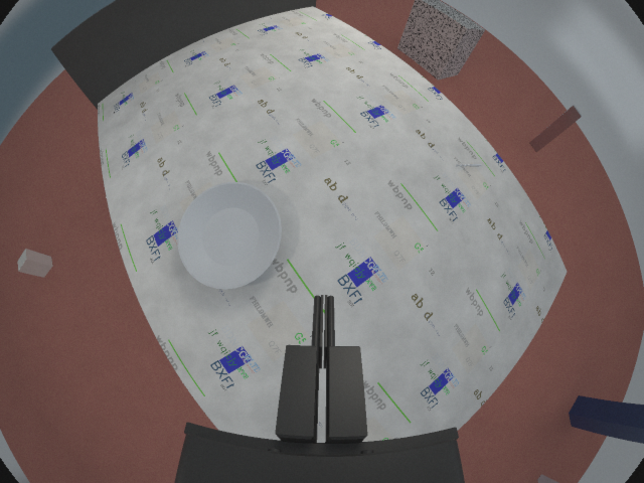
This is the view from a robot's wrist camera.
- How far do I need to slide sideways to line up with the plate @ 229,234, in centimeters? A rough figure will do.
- Roughly 14 cm to the left.
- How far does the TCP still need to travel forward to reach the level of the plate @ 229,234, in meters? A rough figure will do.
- Still 0.18 m.
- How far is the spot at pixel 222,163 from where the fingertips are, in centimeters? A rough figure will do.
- Roughly 32 cm.
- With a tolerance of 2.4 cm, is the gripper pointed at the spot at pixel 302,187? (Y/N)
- N.
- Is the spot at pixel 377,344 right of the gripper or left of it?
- From what I can see, right.
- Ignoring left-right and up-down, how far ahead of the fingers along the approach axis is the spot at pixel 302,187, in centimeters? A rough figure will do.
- Approximately 25 cm.
